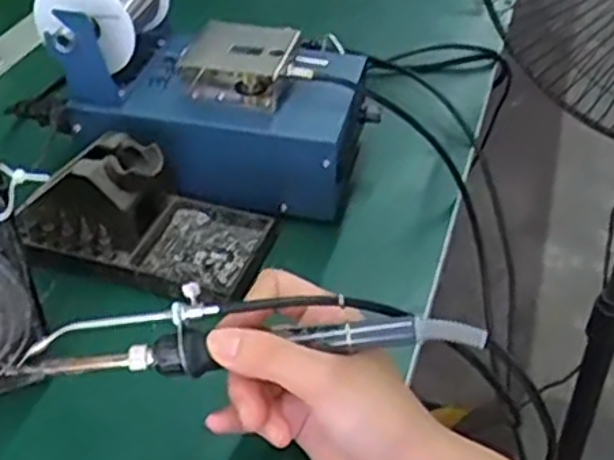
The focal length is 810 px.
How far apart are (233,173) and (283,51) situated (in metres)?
0.086

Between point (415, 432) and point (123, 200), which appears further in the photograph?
point (123, 200)

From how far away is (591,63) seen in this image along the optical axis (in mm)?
634

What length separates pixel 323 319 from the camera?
1.210ft

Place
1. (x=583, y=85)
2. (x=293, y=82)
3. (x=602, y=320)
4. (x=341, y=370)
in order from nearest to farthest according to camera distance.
(x=341, y=370)
(x=293, y=82)
(x=583, y=85)
(x=602, y=320)

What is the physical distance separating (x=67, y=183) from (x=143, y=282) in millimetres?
73

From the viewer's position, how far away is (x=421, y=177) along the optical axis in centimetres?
55.5

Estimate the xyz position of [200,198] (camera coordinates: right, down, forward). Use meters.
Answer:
(-0.071, -0.021, 0.540)

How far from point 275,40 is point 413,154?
120 millimetres

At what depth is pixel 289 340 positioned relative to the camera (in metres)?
0.356

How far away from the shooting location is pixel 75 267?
49.6 centimetres

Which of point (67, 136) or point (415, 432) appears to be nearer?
point (415, 432)

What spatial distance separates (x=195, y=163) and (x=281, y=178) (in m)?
0.058

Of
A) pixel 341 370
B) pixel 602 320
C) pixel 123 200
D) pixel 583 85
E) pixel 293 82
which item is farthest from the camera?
pixel 602 320

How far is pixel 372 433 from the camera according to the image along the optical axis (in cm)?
34.8

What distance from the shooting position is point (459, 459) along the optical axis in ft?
1.192

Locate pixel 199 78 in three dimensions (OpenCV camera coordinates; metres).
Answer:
(-0.072, -0.102, 0.544)

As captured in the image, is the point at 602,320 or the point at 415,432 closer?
the point at 415,432

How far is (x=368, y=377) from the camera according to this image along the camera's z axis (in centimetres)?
35.5

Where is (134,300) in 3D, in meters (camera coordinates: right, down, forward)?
(-0.103, 0.042, 0.484)

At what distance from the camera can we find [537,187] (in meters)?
1.629

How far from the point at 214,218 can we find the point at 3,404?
0.176 meters

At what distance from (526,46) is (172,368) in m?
0.455
